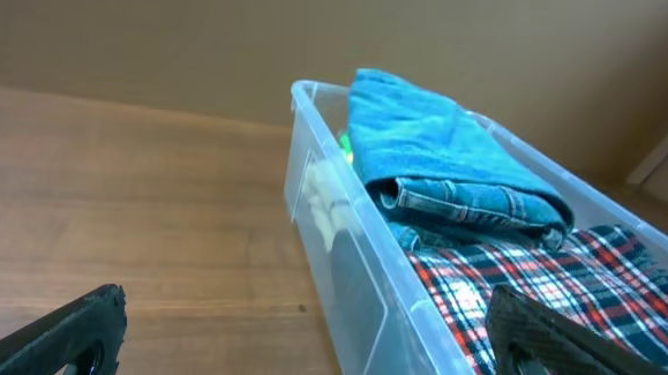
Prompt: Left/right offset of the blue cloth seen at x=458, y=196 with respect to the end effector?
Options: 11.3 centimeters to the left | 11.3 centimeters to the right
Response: 11.3 centimeters to the right

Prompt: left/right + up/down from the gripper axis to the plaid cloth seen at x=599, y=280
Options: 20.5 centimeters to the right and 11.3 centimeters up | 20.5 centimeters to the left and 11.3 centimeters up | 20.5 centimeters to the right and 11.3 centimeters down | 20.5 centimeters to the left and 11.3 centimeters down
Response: 20.5 centimeters to the right and 11.3 centimeters down

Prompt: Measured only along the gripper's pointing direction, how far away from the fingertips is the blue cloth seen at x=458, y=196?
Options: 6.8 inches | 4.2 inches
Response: 6.8 inches

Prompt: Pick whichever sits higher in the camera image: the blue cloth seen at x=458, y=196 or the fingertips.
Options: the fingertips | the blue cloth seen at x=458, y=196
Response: the blue cloth seen at x=458, y=196

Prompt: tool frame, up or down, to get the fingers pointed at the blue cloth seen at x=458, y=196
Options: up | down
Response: down

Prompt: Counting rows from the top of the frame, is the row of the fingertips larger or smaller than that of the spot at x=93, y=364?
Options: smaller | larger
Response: smaller

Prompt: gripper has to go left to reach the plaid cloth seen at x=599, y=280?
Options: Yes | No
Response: No

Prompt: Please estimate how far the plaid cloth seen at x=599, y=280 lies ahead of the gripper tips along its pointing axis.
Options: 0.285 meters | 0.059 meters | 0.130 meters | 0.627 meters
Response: 0.130 meters

